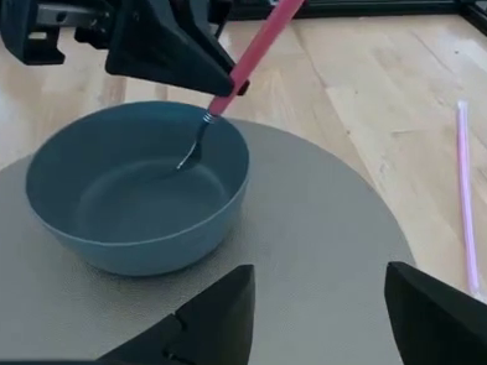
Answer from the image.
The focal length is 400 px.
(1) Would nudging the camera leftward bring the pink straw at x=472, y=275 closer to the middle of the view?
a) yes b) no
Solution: b) no
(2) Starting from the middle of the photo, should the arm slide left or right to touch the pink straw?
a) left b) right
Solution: b) right
